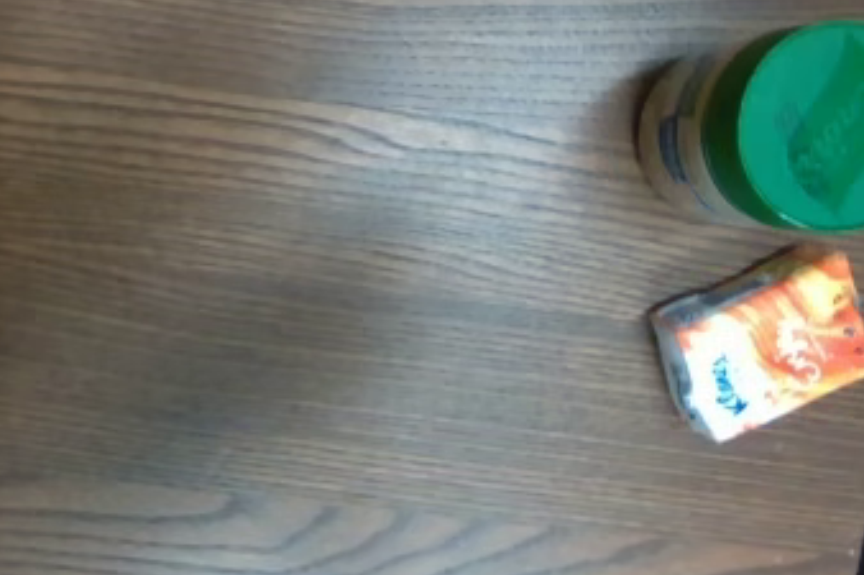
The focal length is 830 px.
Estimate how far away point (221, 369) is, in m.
0.335
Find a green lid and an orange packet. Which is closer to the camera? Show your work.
Green lid: at (819, 116), depth ≈ 23.9 cm
Orange packet: at (763, 338), depth ≈ 31.6 cm
Comparison: 23.9 < 31.6
Answer: green lid
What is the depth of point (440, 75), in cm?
33.0
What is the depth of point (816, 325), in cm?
31.7
